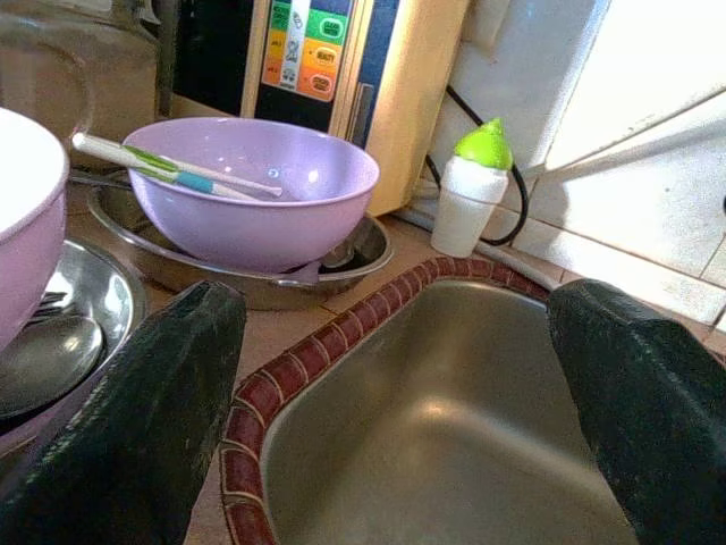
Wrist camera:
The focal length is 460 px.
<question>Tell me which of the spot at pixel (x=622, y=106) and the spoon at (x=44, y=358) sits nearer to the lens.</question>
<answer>the spoon at (x=44, y=358)</answer>
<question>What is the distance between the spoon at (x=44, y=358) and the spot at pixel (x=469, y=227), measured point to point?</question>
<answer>0.308 meters</answer>
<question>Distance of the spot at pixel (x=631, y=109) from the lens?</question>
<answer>0.394 meters</answer>
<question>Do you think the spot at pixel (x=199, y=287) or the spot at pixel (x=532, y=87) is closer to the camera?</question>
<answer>the spot at pixel (x=199, y=287)</answer>
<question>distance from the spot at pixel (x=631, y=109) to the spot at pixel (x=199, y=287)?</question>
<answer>0.429 meters</answer>
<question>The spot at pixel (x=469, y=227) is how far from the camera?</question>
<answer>0.380 meters</answer>
